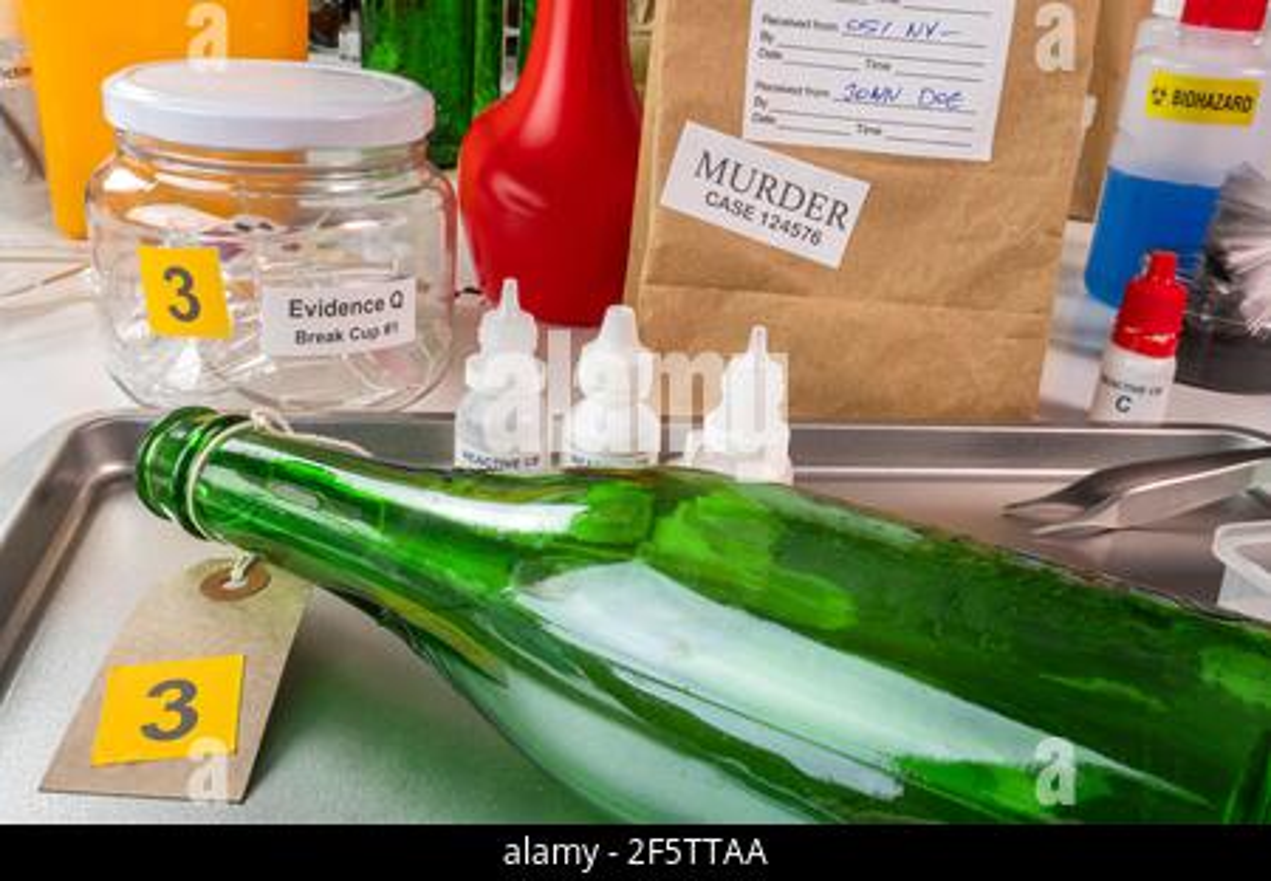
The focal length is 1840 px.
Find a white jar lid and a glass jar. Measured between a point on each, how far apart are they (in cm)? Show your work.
White jar lid: at (269, 105), depth ≈ 49.6 cm
Glass jar: at (272, 238), depth ≈ 54.8 cm
Difference across the image ≈ 3.2 cm
Depth difference = 54.8 − 49.6 = 5.2 cm
Distance = √(difference across the image² + depth difference²) = √(3.2² + 5.2²) = 6.1 cm
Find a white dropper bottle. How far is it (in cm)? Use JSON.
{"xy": [504, 393], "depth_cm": 47.6}
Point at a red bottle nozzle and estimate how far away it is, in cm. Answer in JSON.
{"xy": [1153, 309], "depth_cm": 55.3}
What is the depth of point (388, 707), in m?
0.43
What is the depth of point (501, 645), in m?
0.41
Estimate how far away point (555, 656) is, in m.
0.40
